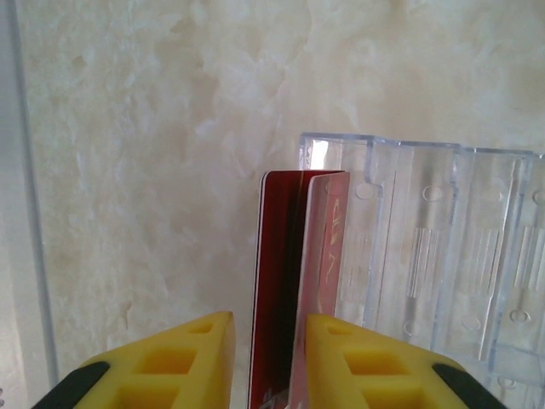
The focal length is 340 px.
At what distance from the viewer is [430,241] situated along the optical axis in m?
0.184

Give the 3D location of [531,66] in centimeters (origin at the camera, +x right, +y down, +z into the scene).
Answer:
(12.5, -6.6, 15.6)

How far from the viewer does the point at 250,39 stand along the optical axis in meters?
0.217

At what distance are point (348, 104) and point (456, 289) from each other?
119 mm

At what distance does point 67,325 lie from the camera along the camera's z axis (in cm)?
34.5

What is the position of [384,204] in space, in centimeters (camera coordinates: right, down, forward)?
(6.8, -0.1, 19.3)

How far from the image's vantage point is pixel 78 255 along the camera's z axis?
1.056 ft

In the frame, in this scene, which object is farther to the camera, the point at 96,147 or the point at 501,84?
the point at 96,147

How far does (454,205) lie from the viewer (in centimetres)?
17.7

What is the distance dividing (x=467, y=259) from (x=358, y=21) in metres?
0.143

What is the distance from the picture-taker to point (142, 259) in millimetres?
284

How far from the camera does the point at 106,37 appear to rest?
0.895 ft

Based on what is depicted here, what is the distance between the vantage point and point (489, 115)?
0.165 metres

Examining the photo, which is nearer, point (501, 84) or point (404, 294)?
point (501, 84)

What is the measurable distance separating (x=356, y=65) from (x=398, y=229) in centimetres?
9.7

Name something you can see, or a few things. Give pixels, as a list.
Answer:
- clear plastic stand [425, 255]

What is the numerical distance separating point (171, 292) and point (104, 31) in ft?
0.728

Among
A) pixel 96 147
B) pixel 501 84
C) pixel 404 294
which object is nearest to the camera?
pixel 501 84
